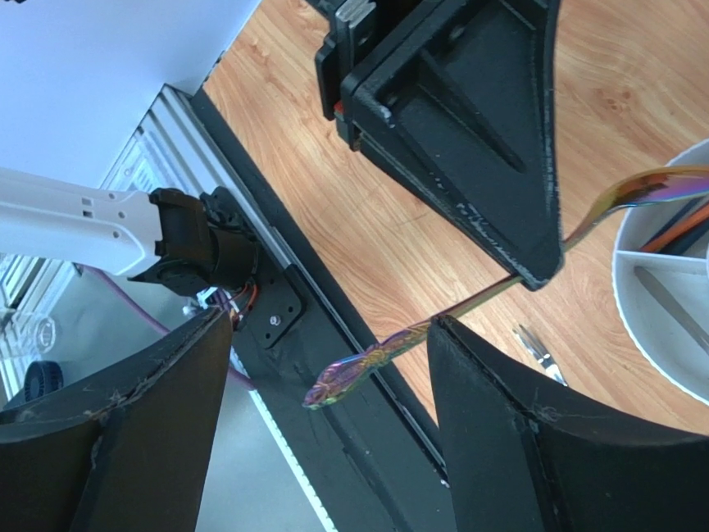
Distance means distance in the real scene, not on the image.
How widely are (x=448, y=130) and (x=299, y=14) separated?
49.9 cm

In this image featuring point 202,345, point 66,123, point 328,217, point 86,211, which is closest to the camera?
point 202,345

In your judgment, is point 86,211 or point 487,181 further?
point 86,211

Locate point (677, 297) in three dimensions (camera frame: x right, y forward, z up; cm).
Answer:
(18.3, 30.7, -1.8)

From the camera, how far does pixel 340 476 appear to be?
1.604 ft

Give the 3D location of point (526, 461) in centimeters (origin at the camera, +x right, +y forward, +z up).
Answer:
(2.4, 7.4, -2.7)

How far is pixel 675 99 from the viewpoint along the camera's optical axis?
0.38m

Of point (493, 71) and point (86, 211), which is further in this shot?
point (86, 211)

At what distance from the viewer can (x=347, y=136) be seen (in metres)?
0.19

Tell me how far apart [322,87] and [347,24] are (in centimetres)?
3.3

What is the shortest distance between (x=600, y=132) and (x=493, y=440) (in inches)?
14.75

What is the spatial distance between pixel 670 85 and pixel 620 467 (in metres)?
0.41

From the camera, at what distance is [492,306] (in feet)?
1.42

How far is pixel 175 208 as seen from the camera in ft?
1.56

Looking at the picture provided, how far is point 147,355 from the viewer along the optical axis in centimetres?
10.5

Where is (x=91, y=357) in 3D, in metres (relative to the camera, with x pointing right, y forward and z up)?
(-0.381, 0.746, -0.133)

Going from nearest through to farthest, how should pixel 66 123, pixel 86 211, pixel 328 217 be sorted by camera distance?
1. pixel 86 211
2. pixel 328 217
3. pixel 66 123

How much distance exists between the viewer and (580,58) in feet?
1.36

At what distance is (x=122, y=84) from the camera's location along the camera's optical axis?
0.69m

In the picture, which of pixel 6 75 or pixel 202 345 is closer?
pixel 202 345

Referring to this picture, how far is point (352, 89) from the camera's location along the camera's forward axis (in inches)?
6.25

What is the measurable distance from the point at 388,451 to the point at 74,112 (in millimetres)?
587
